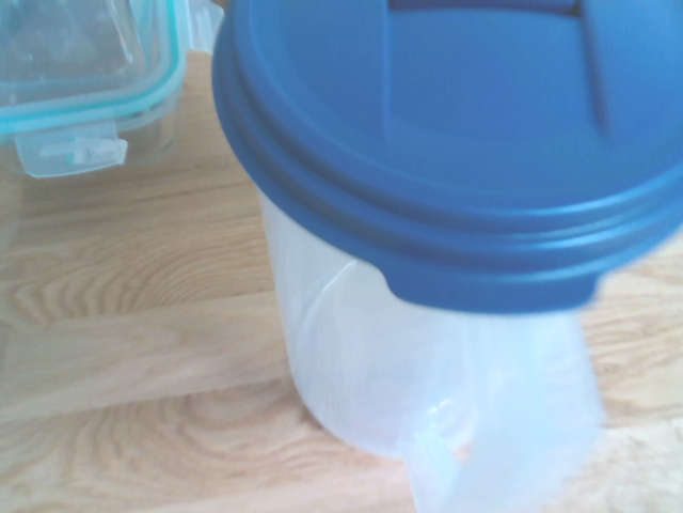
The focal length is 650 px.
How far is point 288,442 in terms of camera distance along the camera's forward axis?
0.991 ft

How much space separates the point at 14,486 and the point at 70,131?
0.551 feet

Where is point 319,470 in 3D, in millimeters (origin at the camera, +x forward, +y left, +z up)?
(296, 11, -100)

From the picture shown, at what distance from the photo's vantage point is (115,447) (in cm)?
29.9

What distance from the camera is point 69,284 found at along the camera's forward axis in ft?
1.116

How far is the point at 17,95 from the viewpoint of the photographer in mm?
330

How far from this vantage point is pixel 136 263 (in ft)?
1.143

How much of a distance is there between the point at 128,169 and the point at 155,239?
53 mm

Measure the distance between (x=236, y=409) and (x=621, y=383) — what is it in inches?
7.31

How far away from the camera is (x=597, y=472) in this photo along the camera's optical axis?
293mm

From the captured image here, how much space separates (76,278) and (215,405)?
0.341 ft

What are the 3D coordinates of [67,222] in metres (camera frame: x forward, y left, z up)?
(0.359, 0.151, 0.015)

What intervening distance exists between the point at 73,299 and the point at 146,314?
0.039 m

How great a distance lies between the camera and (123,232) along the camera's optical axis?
358 mm

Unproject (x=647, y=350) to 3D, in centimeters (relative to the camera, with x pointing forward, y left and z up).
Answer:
(32.4, -15.1, -4.9)

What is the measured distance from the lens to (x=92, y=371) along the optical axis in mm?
317

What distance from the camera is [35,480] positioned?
0.291m

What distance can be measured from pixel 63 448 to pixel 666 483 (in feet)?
0.895
